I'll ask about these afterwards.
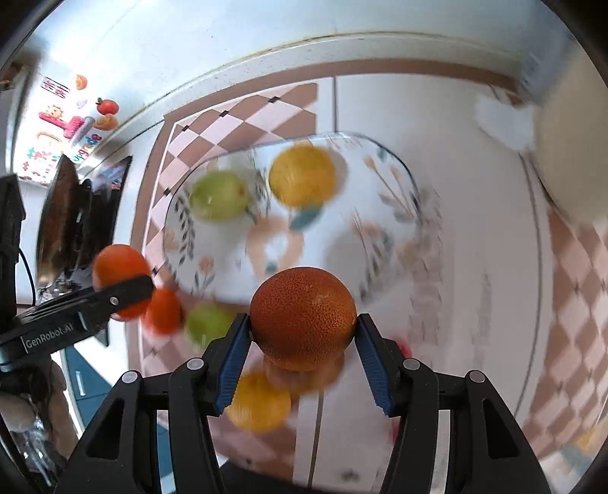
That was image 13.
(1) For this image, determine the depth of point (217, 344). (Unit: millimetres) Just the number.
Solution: 85
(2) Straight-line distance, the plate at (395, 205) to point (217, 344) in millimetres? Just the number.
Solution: 171
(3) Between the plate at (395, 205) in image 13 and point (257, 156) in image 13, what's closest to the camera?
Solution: plate at (395, 205) in image 13
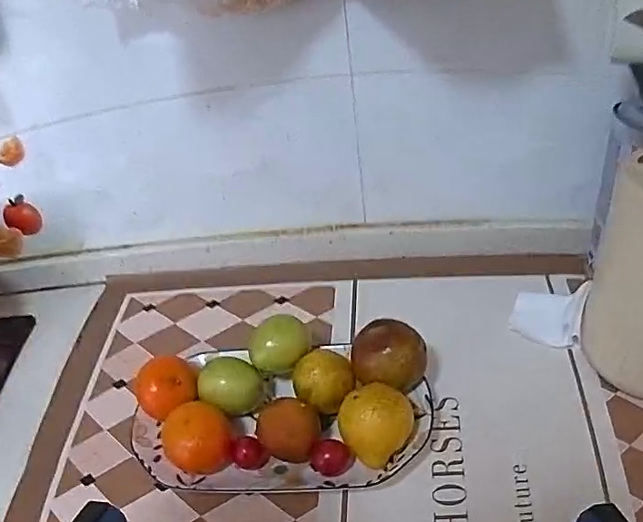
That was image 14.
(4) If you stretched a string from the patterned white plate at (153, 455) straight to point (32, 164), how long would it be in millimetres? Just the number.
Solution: 394
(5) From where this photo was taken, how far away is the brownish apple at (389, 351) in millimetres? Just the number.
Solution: 456
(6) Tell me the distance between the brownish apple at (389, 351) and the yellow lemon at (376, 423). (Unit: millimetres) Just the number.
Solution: 63
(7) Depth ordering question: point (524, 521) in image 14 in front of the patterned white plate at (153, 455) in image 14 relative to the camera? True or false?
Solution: true
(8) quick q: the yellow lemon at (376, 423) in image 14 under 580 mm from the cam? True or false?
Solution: true
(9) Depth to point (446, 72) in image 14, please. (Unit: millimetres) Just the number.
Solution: 531
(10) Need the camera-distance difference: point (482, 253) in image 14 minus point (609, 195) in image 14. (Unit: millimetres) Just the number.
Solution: 124
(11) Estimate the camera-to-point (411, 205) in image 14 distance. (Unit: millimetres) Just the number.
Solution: 637
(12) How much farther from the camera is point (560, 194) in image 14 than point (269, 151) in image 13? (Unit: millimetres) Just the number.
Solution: 384
